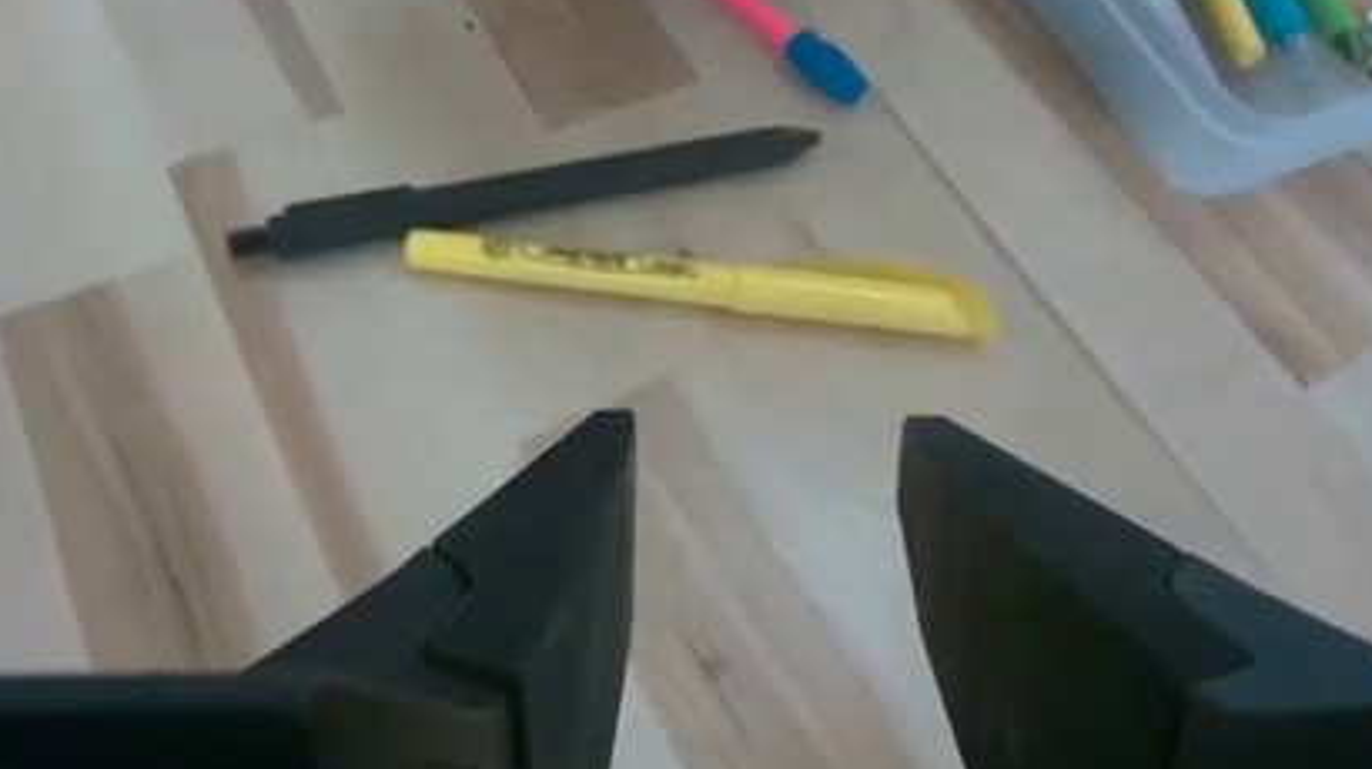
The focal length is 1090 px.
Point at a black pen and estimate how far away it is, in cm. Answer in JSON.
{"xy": [517, 192], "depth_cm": 25.9}
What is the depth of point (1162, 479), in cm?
24.7
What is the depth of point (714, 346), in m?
0.251
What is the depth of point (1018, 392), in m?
0.254
